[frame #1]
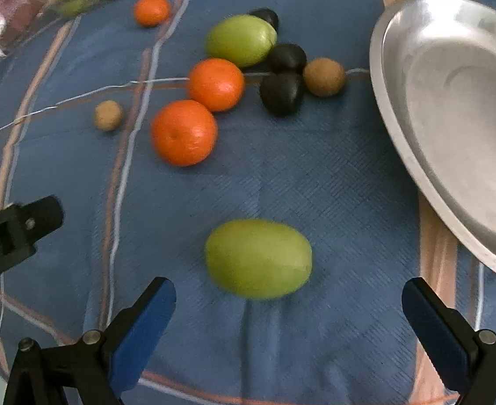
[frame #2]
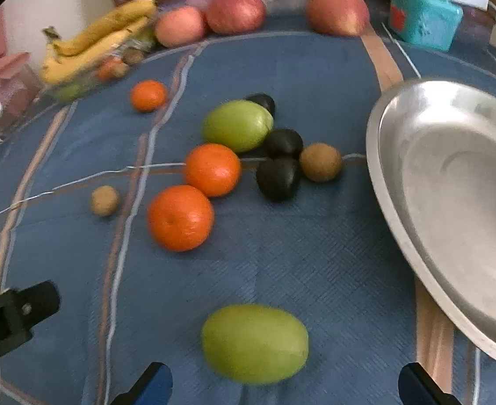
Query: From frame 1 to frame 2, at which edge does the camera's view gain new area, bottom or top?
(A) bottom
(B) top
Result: B
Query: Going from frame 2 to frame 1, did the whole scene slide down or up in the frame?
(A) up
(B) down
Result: A
